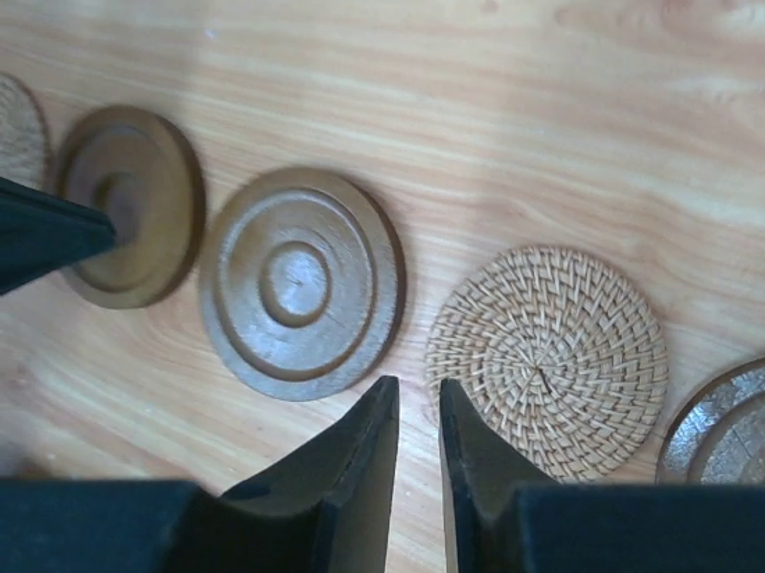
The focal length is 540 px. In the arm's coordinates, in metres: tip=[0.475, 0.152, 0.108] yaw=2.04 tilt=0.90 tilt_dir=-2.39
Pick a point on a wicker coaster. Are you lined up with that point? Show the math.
Wicker coaster: pixel (551, 341)
Going straight down, the gripper lands at: (491, 364)
Offset right in the picture ≈ 0.025 m
Offset up in the picture ≈ 0.010 m
Picture right, in the arm's axes = (cos(yaw), sin(yaw)) = (cos(2.04), sin(2.04)) = (-0.452, 0.892)
Picture up, in the arm's axes = (-sin(yaw), cos(yaw)) = (-0.892, -0.452)
Move = offset right · picture right + offset up · picture up = 0.025 · (-0.452, 0.892) + 0.010 · (-0.892, -0.452) = (-0.020, 0.018) m
New position = tip + move = (0.475, 0.152) + (-0.020, 0.018) = (0.455, 0.170) m
Length of the move = √((-0.020)² + 0.018²) = 0.027 m
Lined up (within 0.02 m)? 0.027 ≥ 0.02, so no
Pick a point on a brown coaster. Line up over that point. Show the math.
Brown coaster: pixel (301, 264)
Going straight down, the gripper lands at: (491, 364)
Offset right in the picture ≈ -0.091 m
Offset up in the picture ≈ 0.044 m
Picture right, in the arm's axes = (cos(yaw), sin(yaw)) = (cos(2.04), sin(2.04)) = (-0.452, 0.892)
Picture up, in the arm's axes = (-sin(yaw), cos(yaw)) = (-0.892, -0.452)
Move = offset right · picture right + offset up · picture up = -0.091 · (-0.452, 0.892) + 0.044 · (-0.892, -0.452) = (0.002, -0.101) m
New position = tip + move = (0.475, 0.152) + (0.002, -0.101) = (0.477, 0.051) m
Length of the move = √(0.002² + (-0.101)²) = 0.101 m
Lined up already (within 0.02 m)? 0.101 ≥ 0.02, so no
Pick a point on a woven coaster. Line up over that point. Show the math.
Woven coaster: pixel (22, 132)
Going straight down, the gripper lands at: (491, 364)
Offset right in the picture ≈ -0.290 m
Offset up in the picture ≈ 0.129 m
Picture right, in the arm's axes = (cos(yaw), sin(yaw)) = (cos(2.04), sin(2.04)) = (-0.452, 0.892)
Picture up, in the arm's axes = (-sin(yaw), cos(yaw)) = (-0.892, -0.452)
Move = offset right · picture right + offset up · picture up = -0.290 · (-0.452, 0.892) + 0.129 · (-0.892, -0.452) = (0.016, -0.317) m
New position = tip + move = (0.475, 0.152) + (0.016, -0.317) = (0.491, -0.165) m
Length of the move = √(0.016² + (-0.317)²) = 0.317 m
Lined up already (within 0.02 m)? 0.317 ≥ 0.02, so no
